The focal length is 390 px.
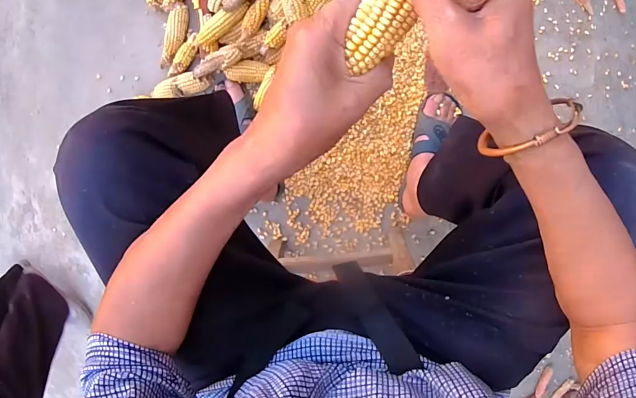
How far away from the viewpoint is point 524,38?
0.538 feet

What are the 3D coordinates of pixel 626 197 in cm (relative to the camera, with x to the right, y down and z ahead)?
(25.9, 0.6, 24.9)

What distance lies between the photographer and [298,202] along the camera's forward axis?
0.771 metres

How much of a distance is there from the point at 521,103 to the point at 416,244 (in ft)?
2.100

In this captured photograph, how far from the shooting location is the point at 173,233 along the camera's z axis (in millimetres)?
251

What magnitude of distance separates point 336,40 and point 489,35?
9.3 cm

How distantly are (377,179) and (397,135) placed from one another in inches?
3.70

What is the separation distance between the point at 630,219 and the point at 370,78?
0.831 feet

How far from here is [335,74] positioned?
223 millimetres

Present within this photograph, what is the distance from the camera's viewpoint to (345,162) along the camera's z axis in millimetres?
742

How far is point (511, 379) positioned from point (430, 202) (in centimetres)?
30.7

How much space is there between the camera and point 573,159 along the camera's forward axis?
0.186 m

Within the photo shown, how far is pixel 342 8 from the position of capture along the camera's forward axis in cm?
21.5

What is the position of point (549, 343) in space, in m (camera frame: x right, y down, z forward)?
(0.250, 0.174, 0.357)

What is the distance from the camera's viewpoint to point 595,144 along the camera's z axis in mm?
274

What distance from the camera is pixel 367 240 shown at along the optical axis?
2.582ft

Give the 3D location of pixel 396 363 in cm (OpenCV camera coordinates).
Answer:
(6.8, 16.2, 34.4)
